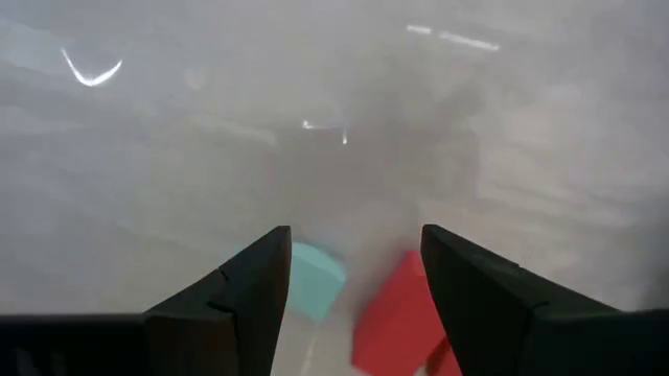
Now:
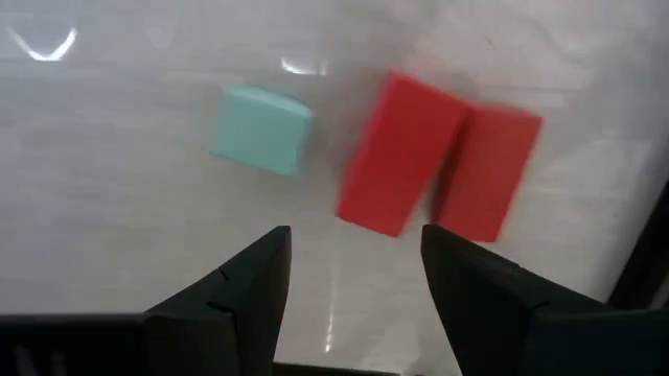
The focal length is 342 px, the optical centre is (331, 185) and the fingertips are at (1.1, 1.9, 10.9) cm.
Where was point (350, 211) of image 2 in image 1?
[364, 360]
